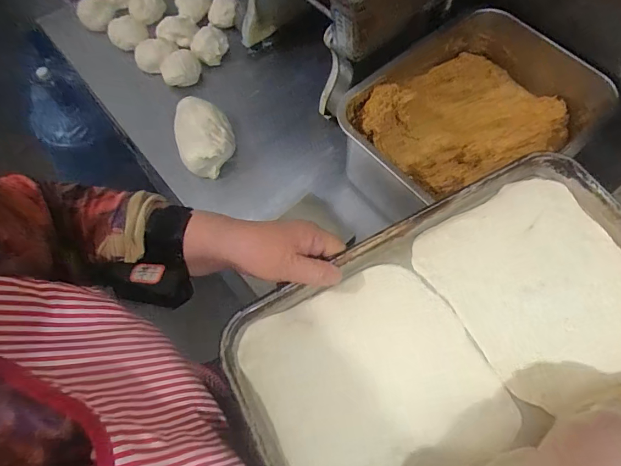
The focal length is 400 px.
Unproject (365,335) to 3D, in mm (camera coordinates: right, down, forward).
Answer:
(49, 91, 358)

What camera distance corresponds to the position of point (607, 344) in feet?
1.175

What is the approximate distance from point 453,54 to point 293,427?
0.611 m

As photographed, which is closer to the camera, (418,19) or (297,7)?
(418,19)

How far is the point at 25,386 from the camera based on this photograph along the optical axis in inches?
8.19

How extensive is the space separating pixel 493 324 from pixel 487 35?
0.489 m

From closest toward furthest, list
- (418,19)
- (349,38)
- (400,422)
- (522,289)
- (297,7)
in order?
(400,422)
(522,289)
(349,38)
(418,19)
(297,7)

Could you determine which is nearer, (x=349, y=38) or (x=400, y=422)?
(x=400, y=422)

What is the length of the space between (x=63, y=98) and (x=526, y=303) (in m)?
1.265

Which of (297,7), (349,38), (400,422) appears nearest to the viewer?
(400,422)

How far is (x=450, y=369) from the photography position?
1.150 ft

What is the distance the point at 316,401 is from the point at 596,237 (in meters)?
0.318

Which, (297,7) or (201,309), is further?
(297,7)

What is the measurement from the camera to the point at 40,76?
109.4cm

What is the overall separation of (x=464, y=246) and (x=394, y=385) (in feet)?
0.499

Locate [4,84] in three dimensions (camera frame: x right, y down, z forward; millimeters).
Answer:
(-1172, -570, 1536)

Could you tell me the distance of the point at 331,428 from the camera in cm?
33.6

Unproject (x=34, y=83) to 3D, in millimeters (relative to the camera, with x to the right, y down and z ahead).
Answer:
(-795, -429, 1153)

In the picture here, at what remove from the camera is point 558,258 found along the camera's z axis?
391 mm

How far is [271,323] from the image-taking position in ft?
1.190

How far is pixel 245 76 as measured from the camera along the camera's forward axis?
2.516 ft

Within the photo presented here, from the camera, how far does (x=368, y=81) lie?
0.552 meters

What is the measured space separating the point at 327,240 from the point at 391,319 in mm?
92
